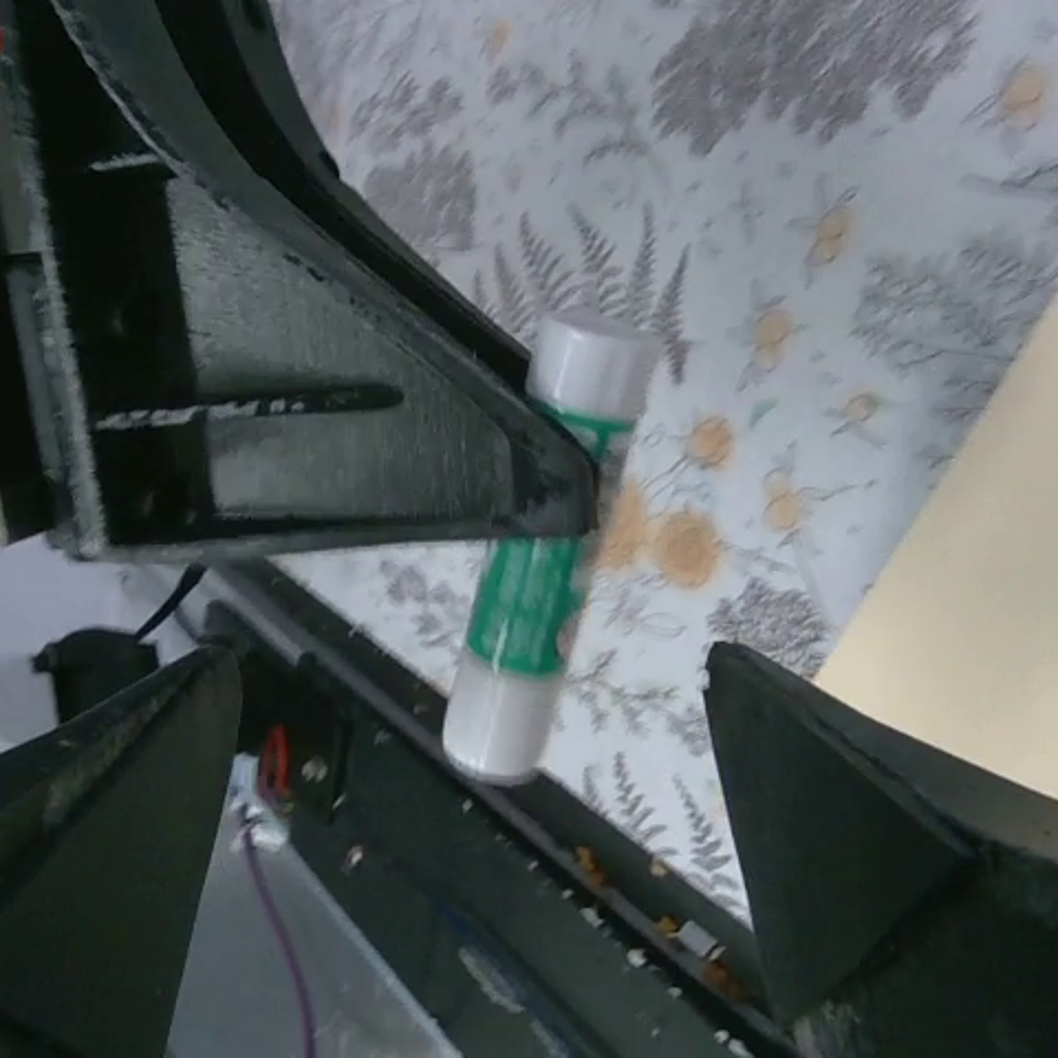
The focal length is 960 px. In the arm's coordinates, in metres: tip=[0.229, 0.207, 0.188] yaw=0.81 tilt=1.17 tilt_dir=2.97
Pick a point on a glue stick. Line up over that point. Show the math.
Glue stick: pixel (594, 362)
Spot straight below the gripper: (563, 647)
Gap right in the picture: about 0.015 m
Gap up in the picture: about 0.046 m
Picture right, in the arm's axes = (cos(yaw), sin(yaw)) = (cos(0.81), sin(0.81)) = (0.689, 0.724)
Picture up, in the arm's axes = (-sin(yaw), cos(yaw)) = (-0.724, 0.689)
Move = gap right * picture right + gap up * picture up = 0.015 * (0.689, 0.724) + 0.046 * (-0.724, 0.689) = (-0.023, 0.043) m
New position = tip + move = (0.229, 0.207) + (-0.023, 0.043) = (0.206, 0.250) m
Length of the move = sqrt((-0.023)^2 + 0.043^2) = 0.049 m
Lined up before moving (within 0.02 m)? 0.049 >= 0.02, so no
